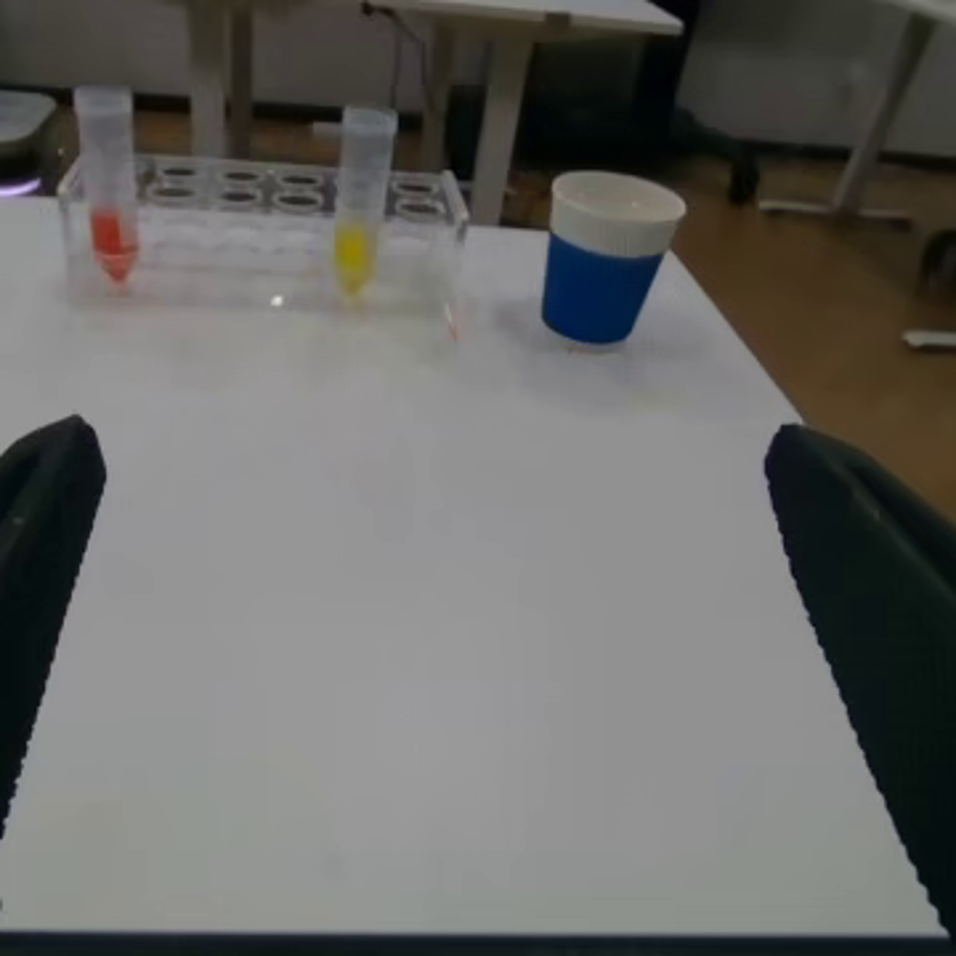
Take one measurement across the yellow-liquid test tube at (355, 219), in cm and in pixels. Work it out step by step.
Actual size ≈ 11.0 cm
Endpoints: (345, 292), (371, 108)
Size in the image = √((371 - 345)² + (292 - 108)²) = 186 px
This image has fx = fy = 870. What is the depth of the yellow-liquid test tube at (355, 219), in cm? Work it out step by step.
Depth = focal length × actual size / size in the image = 870 × 11.0 / 186 = 51.5 cm
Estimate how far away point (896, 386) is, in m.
2.043
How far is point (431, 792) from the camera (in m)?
0.297
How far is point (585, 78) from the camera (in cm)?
318.7
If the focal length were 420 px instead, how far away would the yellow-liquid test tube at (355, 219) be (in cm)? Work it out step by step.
Depth = focal length × actual size / size in the image = 420 × 11.0 / 186 = 24.8 cm
